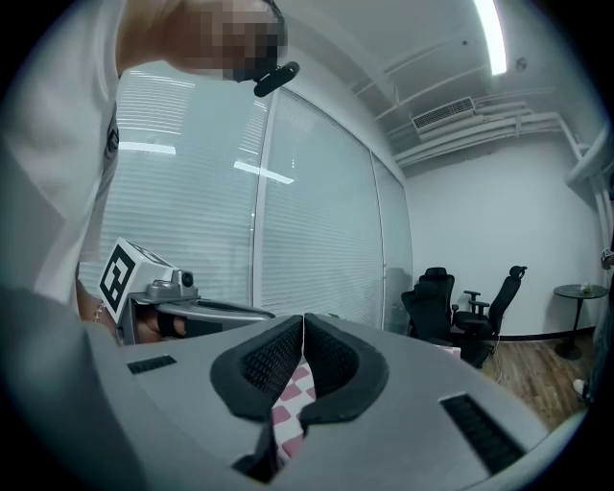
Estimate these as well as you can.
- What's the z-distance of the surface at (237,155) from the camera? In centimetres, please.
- It's roughly 53.5 cm from the lens.
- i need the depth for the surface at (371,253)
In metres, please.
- About 1.093 m.
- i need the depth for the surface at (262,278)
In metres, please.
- It's about 0.553 m away.
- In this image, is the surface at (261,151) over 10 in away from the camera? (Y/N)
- Y
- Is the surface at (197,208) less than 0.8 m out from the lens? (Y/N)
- Y
